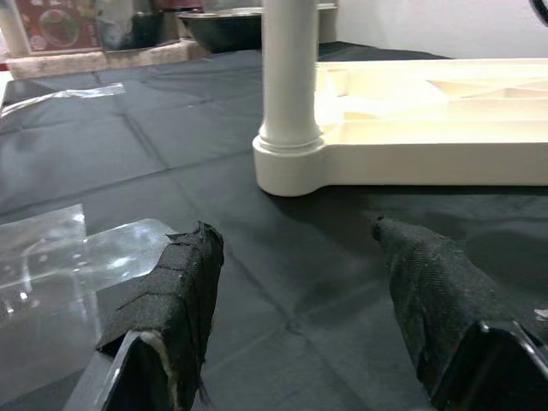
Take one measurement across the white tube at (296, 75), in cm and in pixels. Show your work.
Real size ≈ 3.4 cm
Opposite edges: (264, 75), (314, 75)
Size in the image = 314 - 264 = 50 px
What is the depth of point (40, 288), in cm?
19.1
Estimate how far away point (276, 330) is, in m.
0.164
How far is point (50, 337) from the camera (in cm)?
16.4
